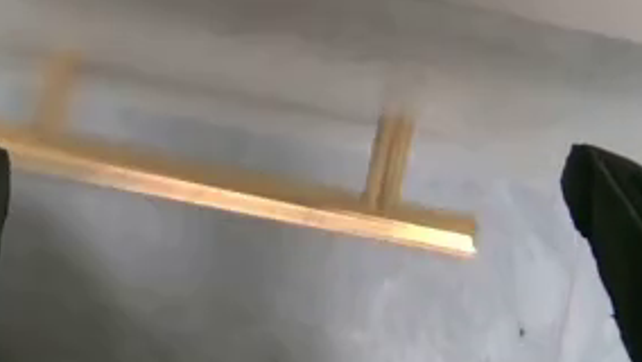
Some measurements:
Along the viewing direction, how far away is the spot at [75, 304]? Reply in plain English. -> Maybe 0.602 m.
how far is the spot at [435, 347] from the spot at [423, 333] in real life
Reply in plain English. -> That's roughly 0.015 m.
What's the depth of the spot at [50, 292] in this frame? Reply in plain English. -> Roughly 0.600 m from the viewpoint.
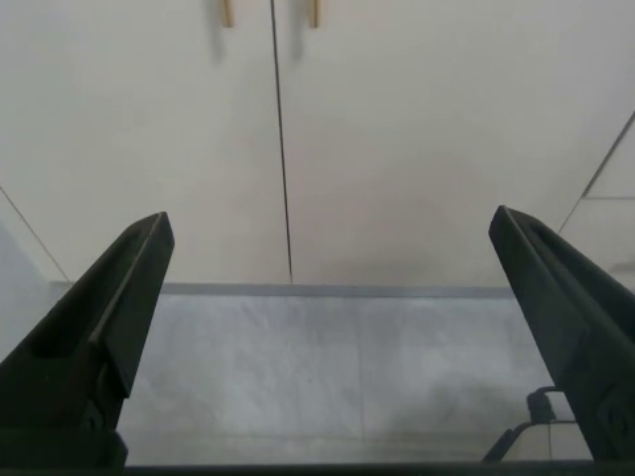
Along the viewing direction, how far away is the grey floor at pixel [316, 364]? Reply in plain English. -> Maybe 0.738 m.
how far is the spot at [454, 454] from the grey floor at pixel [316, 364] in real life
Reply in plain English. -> That's roughly 0.251 m.
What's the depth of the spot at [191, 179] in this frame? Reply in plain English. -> Roughly 0.553 m from the viewpoint.
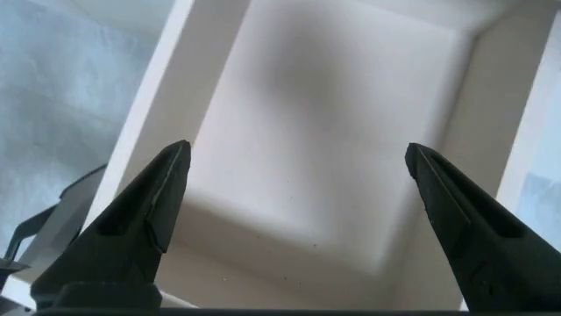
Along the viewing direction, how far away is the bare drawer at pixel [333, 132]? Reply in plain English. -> Maybe 0.406 m.
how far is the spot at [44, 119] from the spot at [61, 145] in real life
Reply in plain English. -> That's roughly 0.093 m.
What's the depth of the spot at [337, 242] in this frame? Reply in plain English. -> Roughly 0.392 m from the viewpoint.
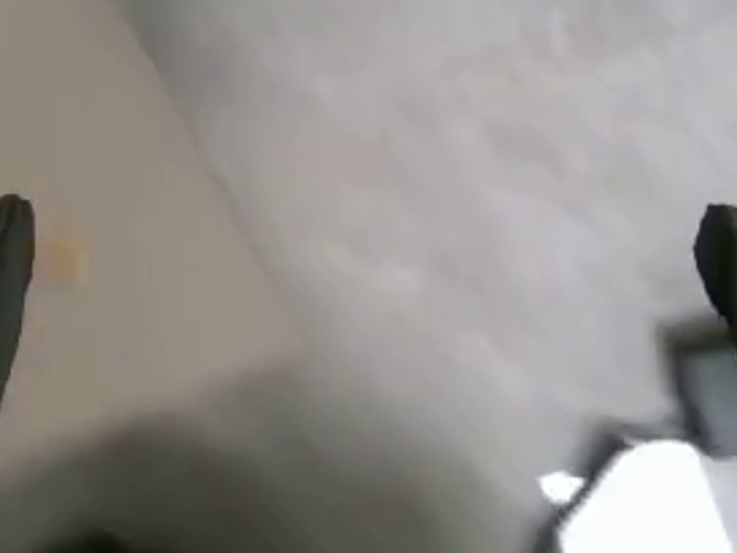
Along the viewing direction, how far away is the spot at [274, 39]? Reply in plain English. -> Maybe 0.784 m.
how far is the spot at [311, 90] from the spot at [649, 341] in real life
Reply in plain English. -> That's roughly 0.364 m.
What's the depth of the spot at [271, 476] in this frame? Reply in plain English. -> Roughly 0.792 m from the viewpoint.
